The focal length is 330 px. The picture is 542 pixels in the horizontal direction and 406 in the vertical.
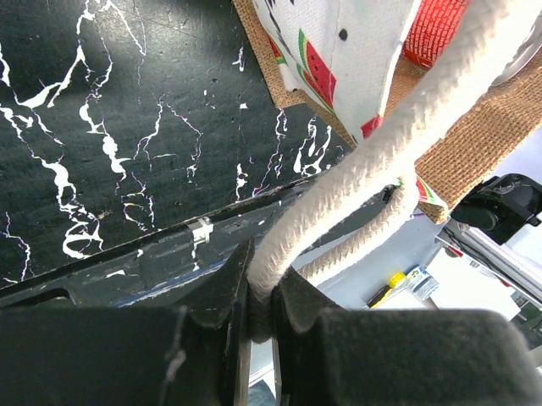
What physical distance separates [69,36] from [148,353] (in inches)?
7.17

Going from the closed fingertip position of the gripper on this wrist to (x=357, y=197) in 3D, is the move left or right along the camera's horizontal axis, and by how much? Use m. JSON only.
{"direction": "right", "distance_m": 0.023}

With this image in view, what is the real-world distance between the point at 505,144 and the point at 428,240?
69.9 cm

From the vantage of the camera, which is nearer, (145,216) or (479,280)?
(145,216)

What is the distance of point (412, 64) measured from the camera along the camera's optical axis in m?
0.207

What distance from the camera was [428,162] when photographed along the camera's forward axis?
16.9 cm

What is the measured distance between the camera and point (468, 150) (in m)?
0.164

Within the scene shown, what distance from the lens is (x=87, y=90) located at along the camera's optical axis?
180mm

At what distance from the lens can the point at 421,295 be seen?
0.856 m

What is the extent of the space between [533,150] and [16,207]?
2.676ft

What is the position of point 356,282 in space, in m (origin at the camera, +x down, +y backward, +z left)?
(0.161, -0.685, -0.188)

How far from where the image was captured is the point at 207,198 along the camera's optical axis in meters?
0.285

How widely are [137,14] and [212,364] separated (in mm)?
182

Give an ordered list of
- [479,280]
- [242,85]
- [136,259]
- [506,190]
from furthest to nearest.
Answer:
[479,280]
[506,190]
[136,259]
[242,85]

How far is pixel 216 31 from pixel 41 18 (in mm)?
90

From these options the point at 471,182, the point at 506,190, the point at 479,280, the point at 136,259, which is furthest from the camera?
the point at 479,280

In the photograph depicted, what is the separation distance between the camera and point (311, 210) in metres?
0.081

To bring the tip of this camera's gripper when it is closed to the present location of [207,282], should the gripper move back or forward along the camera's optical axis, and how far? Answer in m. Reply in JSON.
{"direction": "back", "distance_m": 0.055}

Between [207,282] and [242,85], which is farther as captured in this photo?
[242,85]

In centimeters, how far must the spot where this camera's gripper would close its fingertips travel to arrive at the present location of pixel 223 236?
19.2

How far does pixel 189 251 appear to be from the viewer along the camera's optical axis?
1.056 ft

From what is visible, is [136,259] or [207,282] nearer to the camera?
[207,282]

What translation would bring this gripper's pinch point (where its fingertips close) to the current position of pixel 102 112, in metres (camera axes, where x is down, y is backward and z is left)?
(-0.073, -0.043, 0.093)

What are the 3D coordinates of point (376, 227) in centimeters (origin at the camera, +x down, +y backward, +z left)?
(0.8, -12.2, -4.1)

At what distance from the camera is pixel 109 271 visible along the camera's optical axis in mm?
282

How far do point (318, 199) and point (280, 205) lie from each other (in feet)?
0.912

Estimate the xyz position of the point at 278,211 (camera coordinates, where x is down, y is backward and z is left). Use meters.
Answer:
(0.006, -0.361, -0.014)
